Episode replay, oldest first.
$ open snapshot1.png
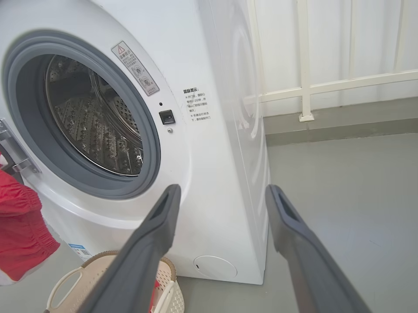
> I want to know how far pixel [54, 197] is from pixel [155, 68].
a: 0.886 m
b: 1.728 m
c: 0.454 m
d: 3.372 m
c
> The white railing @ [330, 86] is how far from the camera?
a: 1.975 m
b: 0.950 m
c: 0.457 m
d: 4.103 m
b
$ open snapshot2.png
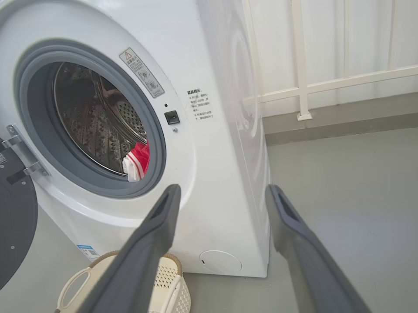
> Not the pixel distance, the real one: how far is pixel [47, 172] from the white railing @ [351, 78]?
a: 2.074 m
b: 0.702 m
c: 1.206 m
c
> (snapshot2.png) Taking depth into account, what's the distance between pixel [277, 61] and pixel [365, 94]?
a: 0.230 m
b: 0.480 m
b
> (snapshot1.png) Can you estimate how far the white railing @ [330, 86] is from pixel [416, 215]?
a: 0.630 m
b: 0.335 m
a
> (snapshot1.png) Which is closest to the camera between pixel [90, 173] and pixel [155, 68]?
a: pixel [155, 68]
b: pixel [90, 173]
a
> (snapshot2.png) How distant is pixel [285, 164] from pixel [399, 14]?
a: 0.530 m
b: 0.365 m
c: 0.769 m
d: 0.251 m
c
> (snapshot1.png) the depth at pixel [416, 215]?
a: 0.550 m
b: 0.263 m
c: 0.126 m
a
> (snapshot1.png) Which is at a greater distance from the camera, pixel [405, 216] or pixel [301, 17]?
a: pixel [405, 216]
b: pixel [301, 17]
b
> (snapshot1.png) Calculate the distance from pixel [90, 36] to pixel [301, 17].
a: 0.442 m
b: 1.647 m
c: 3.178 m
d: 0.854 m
d
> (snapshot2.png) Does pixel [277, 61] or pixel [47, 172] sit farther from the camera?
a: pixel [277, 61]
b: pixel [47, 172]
a
